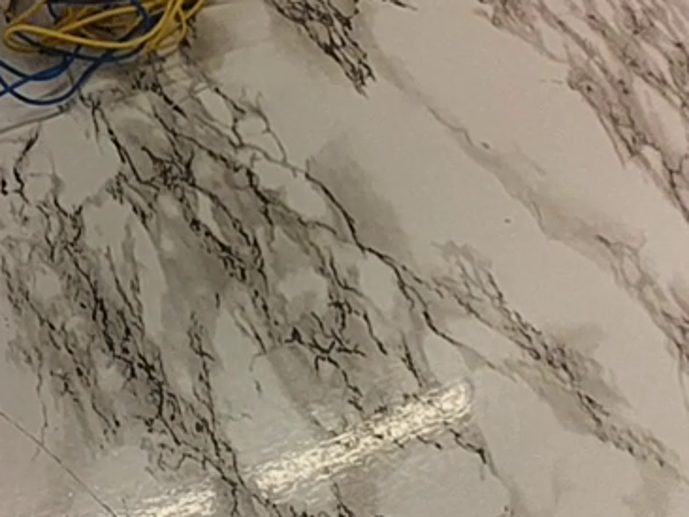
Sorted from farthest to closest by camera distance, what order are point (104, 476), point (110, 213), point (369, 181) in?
point (369, 181)
point (110, 213)
point (104, 476)

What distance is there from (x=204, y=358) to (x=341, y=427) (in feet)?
0.169

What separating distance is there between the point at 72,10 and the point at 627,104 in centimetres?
26.0

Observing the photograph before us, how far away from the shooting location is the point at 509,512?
0.209m

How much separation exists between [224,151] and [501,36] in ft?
0.468

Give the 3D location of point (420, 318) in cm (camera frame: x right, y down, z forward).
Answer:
(2.7, 2.1, 22.9)

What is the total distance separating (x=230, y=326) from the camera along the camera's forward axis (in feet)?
0.715

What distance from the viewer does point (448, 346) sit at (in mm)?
227

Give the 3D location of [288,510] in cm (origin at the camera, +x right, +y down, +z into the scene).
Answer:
(-1.6, 8.1, 19.8)

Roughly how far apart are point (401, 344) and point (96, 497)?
11.5 centimetres

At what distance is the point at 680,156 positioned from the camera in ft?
0.912

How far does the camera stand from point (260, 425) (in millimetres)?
207

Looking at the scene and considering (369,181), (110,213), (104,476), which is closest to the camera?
(104,476)

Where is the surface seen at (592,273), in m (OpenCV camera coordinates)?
(0.099, 0.007, 0.247)

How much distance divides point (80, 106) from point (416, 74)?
0.466 feet

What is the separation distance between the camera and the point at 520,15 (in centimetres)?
29.5

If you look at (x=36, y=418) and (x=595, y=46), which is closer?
(x=36, y=418)

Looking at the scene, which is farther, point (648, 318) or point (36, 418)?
point (648, 318)

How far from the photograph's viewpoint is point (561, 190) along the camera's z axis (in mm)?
259

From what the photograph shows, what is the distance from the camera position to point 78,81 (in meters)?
0.245

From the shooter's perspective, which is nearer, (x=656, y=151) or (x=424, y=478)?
(x=424, y=478)

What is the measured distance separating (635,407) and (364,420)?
107mm

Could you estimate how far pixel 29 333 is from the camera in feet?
0.671
